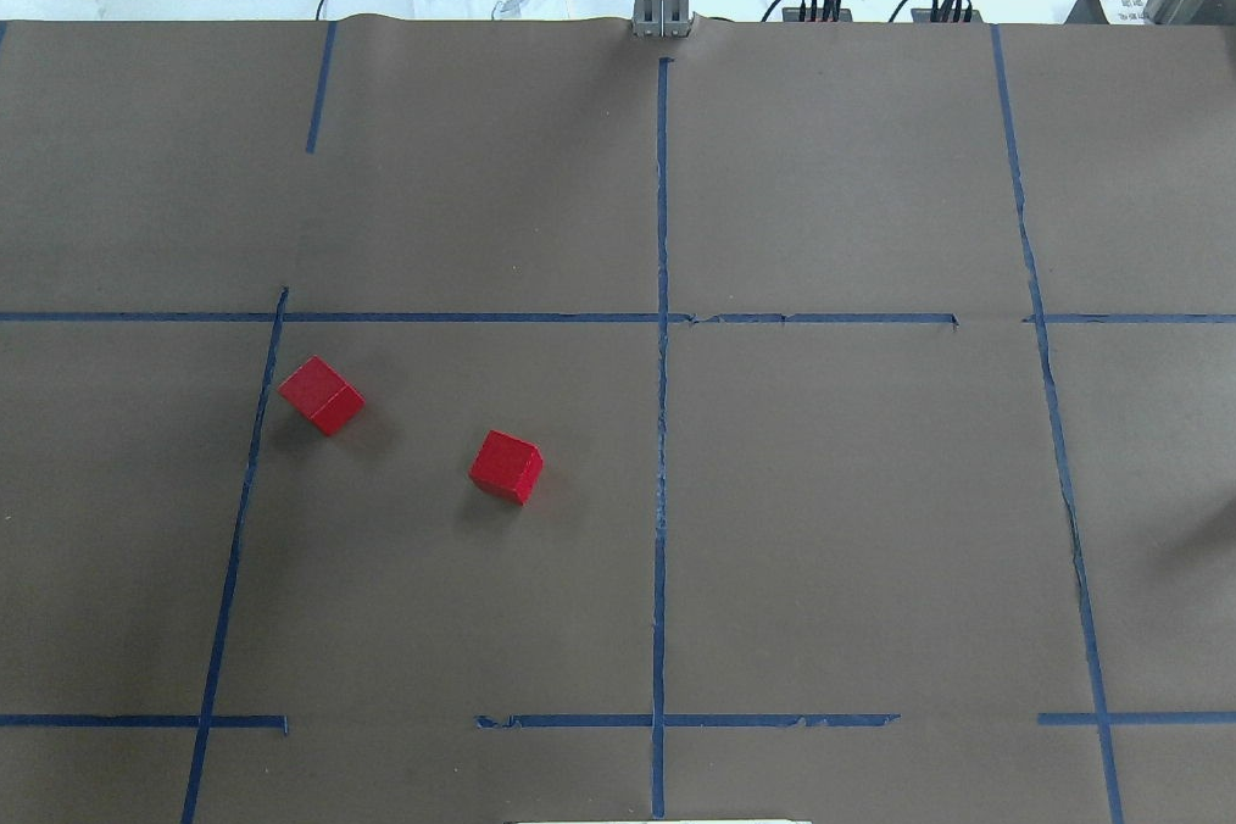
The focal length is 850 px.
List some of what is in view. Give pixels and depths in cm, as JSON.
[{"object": "red block", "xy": [506, 466], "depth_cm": 78.8}, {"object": "aluminium frame post", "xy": [660, 10], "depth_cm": 98.9}, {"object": "red block far left side", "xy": [330, 402], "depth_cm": 80.7}]
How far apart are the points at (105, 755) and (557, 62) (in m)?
0.848
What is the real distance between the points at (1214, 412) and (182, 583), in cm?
102.1
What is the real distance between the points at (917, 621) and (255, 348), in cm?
71.8
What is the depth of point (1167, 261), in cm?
92.9
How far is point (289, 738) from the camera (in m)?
0.751
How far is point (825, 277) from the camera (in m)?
0.917
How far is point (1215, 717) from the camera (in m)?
0.765
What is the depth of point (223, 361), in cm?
88.4
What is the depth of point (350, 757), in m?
0.741
